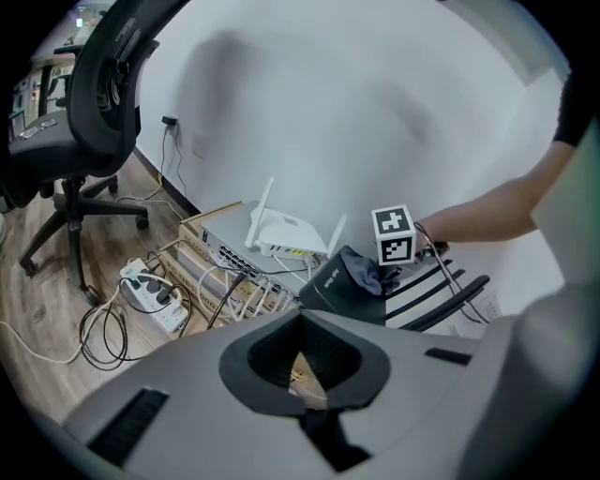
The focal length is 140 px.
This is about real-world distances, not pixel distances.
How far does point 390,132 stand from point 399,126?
3.2 centimetres

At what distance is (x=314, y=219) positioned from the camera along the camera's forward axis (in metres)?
0.441

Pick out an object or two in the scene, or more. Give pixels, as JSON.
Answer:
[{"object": "white power strip", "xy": [155, 294]}]

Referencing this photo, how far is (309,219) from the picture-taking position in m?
0.446

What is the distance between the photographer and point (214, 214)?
337 mm

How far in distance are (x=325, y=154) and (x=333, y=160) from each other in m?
0.027

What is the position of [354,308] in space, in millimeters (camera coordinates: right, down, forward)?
(97, 124, 228)

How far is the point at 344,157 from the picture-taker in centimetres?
33.8

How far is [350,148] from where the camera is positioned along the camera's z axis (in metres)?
0.322

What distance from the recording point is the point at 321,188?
396 mm

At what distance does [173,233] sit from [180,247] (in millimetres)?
399

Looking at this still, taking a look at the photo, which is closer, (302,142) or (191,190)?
(302,142)

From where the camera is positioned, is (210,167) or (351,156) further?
(210,167)

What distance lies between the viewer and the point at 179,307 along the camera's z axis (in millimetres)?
277

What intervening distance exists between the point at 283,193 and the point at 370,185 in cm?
26.0

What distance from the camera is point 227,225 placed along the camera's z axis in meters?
0.260

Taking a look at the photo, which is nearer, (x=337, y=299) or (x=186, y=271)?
(x=337, y=299)

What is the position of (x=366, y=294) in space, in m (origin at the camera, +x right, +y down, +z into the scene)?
(0.143, 0.120, 0.280)
